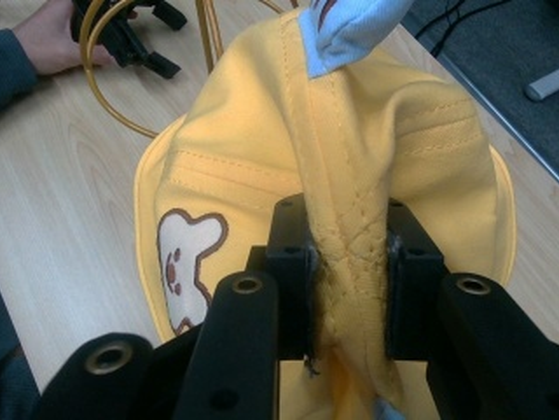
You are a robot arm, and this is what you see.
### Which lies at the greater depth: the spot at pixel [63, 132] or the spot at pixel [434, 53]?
The spot at pixel [434, 53]

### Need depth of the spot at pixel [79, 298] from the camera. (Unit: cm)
38.5cm

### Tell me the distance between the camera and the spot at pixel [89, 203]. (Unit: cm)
42.3cm

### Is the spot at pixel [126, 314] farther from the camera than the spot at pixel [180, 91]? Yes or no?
No

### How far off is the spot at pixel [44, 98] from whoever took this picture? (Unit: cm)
47.1cm

